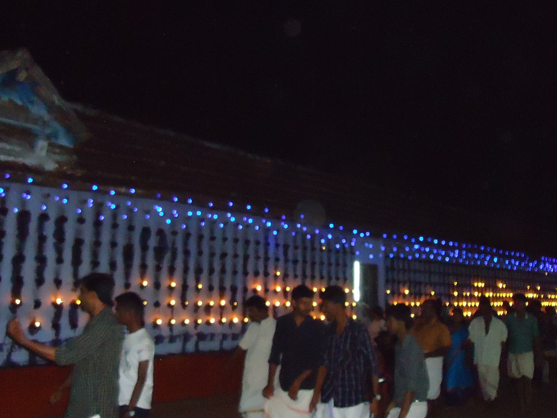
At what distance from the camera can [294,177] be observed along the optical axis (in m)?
13.9

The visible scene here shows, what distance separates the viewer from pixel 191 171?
446 inches

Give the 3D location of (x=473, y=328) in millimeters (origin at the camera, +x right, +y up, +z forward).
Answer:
(3159, -1936, 10972)

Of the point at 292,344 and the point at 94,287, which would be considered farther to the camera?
the point at 292,344

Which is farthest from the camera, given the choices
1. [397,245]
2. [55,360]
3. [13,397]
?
[397,245]

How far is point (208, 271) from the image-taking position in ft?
36.2

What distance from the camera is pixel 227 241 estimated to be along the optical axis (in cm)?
1144

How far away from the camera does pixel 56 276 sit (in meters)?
8.93

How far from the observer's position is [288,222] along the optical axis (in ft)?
41.5

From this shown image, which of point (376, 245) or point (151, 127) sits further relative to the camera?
point (376, 245)

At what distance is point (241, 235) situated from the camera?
38.3 ft

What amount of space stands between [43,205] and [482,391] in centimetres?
739

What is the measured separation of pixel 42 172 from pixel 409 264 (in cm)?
1028

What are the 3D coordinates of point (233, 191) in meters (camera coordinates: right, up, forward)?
(-0.79, 0.30, 11.57)

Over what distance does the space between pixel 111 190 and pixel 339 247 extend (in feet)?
19.5

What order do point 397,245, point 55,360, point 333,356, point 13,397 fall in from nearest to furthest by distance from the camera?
point 55,360 < point 333,356 < point 13,397 < point 397,245

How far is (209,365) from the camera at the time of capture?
34.9ft

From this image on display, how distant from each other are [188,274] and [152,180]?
165 centimetres

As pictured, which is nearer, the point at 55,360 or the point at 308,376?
the point at 55,360

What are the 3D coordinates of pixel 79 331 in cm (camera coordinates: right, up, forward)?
(-275, -169, 917)

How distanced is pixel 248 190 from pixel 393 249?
17.0ft

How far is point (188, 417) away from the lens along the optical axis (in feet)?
31.1

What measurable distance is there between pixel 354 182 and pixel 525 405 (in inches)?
262
